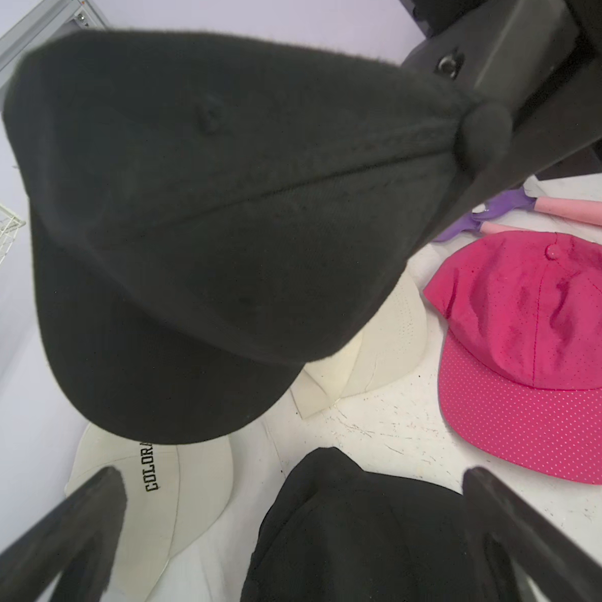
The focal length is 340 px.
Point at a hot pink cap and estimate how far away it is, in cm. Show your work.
Location: (564, 328)
Endpoints: (514, 463), (570, 235)
Apparent span = √((570 - 514)² + (463 - 235)²) = 235 px
Real span ≈ 23.5 cm
Depth = focal length · real span / apparent span = 340 · 23.5 / 235 = 34.0 cm
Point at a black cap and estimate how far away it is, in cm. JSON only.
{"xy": [242, 175], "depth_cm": 6.8}
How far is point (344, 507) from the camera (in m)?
0.29
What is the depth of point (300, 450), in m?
0.42
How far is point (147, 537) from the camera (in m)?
0.41
